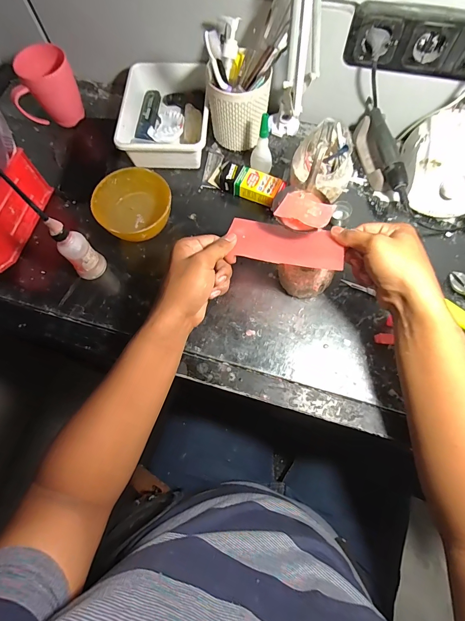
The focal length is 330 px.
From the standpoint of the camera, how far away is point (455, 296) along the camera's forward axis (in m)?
0.468

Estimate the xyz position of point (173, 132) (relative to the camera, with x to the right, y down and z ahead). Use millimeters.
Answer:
(-99, -299, 549)

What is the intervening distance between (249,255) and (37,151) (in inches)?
19.11

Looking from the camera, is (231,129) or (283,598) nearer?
(283,598)

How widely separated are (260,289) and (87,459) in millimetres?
302

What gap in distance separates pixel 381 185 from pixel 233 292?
0.954 ft

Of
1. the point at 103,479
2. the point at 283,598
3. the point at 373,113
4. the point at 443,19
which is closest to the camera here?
the point at 283,598

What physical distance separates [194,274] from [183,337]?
0.255 ft

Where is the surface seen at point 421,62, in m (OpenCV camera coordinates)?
(0.273, -0.357, 0.470)

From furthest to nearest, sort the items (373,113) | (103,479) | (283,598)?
(373,113) > (103,479) > (283,598)

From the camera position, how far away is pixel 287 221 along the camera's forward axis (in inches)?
15.77

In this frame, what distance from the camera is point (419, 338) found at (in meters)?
0.340

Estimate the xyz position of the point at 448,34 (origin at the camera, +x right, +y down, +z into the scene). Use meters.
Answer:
(0.288, -0.366, 0.433)

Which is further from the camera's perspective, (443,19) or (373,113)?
(373,113)

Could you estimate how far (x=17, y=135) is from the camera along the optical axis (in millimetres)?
566

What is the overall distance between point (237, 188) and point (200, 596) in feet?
1.604

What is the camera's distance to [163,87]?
0.584 m

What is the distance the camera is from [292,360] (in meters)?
0.442

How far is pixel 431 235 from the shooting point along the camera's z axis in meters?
0.499

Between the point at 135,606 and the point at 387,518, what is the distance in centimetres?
51.0

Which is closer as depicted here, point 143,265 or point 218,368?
point 218,368

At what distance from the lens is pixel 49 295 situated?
48.7 cm

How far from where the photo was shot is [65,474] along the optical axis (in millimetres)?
335
